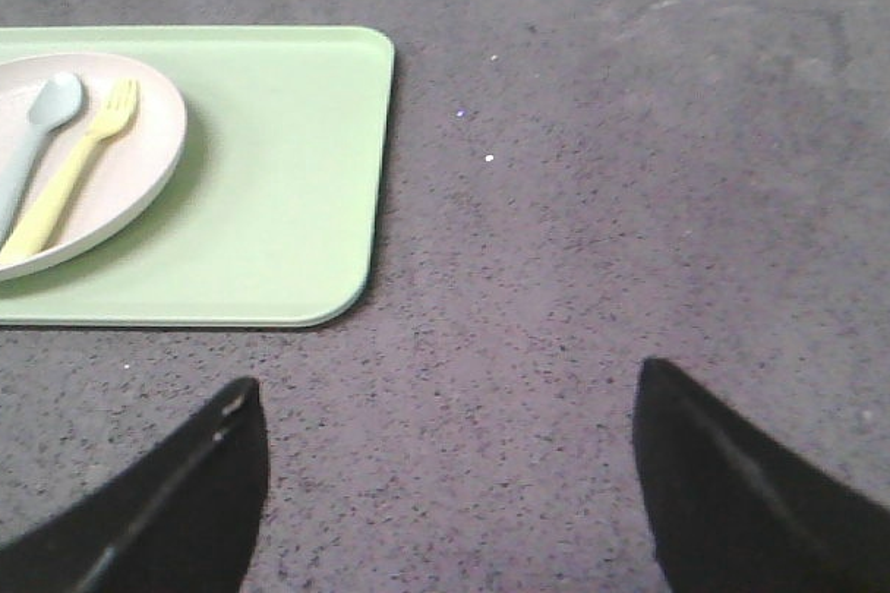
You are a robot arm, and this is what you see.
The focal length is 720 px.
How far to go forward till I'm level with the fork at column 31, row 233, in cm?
28.0
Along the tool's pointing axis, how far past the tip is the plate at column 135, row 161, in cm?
34.1
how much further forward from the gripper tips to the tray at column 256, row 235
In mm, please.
285
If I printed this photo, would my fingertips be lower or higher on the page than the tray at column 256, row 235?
lower
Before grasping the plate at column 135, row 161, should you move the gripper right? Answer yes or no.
no
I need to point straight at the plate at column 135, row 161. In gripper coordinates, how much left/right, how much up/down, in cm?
left 19.8 and down 5.2
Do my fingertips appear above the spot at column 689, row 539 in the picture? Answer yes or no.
yes
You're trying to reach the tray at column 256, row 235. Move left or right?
left
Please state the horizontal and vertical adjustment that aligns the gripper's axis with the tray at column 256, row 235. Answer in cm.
left 11.1 and down 7.9
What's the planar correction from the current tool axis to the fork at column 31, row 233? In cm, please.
left 23.5 and down 7.7
